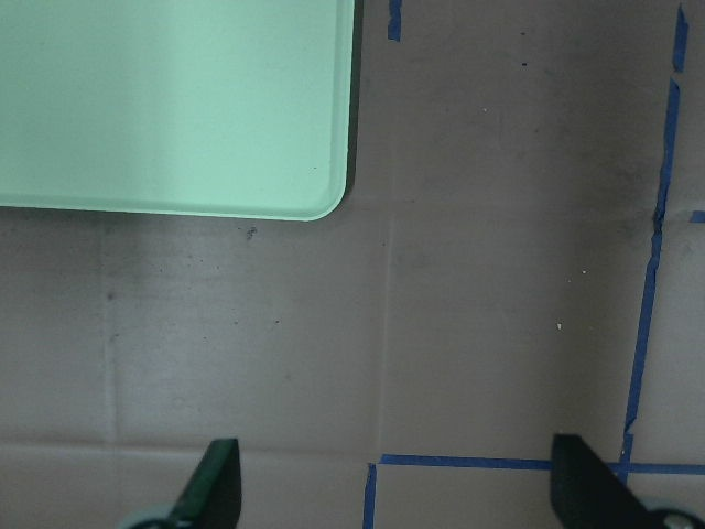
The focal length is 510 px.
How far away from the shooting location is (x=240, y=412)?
1.533 ft

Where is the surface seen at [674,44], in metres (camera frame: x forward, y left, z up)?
(0.411, -0.260, 0.179)

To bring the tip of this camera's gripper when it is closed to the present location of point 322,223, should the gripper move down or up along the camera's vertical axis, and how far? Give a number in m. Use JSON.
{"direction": "up", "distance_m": 0.095}

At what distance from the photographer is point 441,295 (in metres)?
0.449

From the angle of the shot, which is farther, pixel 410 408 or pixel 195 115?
pixel 410 408

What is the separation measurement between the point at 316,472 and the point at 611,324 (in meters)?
0.300

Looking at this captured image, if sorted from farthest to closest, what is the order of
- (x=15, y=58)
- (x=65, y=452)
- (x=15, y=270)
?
(x=65, y=452) → (x=15, y=270) → (x=15, y=58)

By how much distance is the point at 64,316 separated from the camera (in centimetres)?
45.0

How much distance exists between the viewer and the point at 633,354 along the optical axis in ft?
1.506

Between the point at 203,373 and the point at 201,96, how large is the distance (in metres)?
0.239

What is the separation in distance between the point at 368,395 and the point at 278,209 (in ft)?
0.606

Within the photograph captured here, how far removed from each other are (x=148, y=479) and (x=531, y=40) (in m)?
0.513

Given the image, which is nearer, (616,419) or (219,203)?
(219,203)

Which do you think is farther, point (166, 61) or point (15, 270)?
point (15, 270)

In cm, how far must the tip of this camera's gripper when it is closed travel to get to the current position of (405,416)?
32.0

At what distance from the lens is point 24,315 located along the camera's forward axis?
0.450 metres

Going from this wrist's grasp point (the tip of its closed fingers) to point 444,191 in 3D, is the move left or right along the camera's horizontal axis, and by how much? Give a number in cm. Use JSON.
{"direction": "right", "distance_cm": 6.4}

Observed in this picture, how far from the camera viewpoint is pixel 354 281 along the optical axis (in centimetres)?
44.6

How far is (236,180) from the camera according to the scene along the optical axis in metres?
0.429

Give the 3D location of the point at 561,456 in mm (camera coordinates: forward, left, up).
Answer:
(138, -56, -52)

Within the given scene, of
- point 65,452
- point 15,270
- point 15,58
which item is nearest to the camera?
point 15,58

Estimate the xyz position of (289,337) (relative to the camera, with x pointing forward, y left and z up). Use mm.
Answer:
(455, 58, -64)

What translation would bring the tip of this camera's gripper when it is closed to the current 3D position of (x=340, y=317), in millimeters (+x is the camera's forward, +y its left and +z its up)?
(292, 24, 12)

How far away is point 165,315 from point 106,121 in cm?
17.0

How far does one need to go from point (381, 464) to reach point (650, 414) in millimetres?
252

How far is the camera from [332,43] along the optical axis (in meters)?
0.410

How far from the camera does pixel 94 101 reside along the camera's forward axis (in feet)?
1.366
